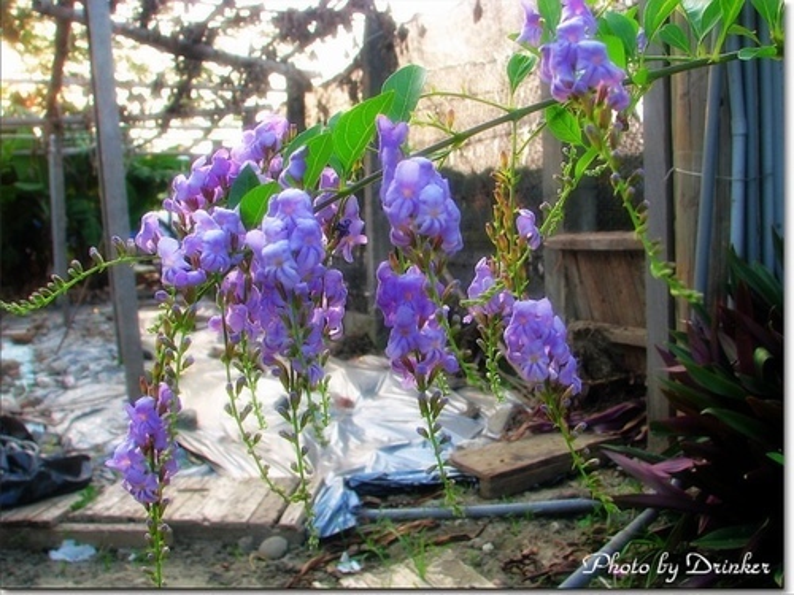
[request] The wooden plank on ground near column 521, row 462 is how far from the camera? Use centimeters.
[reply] The wooden plank on ground near column 521, row 462 has a depth from the camera of 407 centimeters.
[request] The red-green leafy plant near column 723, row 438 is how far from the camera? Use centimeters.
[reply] The red-green leafy plant near column 723, row 438 has a depth from the camera of 335 centimeters.
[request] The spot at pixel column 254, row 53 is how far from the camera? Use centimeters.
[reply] The spot at pixel column 254, row 53 has a depth from the camera of 560 centimeters.
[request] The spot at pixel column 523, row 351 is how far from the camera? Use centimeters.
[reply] The spot at pixel column 523, row 351 has a depth from the camera of 197 centimeters.
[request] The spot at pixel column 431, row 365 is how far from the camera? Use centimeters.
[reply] The spot at pixel column 431, row 365 has a depth from the camera of 194 centimeters.
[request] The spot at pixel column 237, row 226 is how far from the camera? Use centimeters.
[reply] The spot at pixel column 237, row 226 has a depth from the camera of 193 centimeters.
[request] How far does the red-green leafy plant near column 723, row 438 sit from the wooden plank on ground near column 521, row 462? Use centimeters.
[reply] From the wooden plank on ground near column 521, row 462 to the red-green leafy plant near column 723, row 438 it is 83 centimeters.
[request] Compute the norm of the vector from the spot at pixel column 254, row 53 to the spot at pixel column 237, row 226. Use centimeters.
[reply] The straight-line distance between the spot at pixel column 254, row 53 and the spot at pixel column 237, row 226 is 379 centimeters.
